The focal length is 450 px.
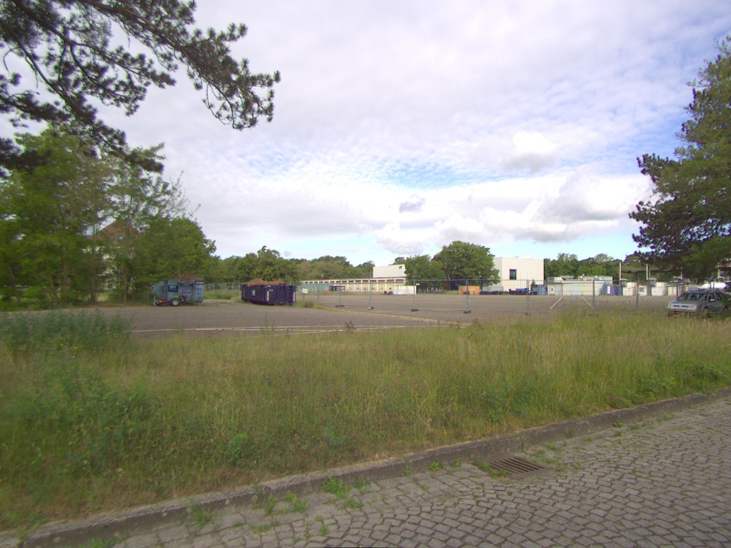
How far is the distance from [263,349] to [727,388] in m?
7.57

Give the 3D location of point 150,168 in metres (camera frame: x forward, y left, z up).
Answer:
(12.62, 6.08, 2.86)

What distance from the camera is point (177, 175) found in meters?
30.0

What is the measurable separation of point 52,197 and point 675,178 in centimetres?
3343

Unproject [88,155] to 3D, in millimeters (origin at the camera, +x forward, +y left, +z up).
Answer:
(12306, 7626, 3130)

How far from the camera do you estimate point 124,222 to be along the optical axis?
1113 inches

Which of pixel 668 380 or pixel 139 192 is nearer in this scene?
pixel 668 380

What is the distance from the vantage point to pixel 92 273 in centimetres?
3026

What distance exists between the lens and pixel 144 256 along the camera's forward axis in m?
25.0

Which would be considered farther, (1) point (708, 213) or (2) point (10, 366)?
(1) point (708, 213)

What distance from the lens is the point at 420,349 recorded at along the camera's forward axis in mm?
8279

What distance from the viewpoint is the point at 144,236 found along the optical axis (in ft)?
87.6

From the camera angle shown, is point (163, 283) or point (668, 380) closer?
point (668, 380)

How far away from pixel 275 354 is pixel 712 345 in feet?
26.7

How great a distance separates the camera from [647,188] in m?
25.4

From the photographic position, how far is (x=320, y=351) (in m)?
7.93

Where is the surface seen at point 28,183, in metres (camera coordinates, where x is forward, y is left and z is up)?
(24.73, 18.70, 4.79)

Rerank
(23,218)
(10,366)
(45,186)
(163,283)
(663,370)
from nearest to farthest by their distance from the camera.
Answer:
(10,366), (663,370), (23,218), (45,186), (163,283)

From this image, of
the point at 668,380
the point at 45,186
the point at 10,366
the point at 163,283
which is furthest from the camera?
the point at 163,283

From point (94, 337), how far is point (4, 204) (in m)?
23.0

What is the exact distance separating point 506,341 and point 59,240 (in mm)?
25210

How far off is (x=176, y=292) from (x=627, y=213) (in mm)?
30969

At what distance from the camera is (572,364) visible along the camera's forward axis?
698cm
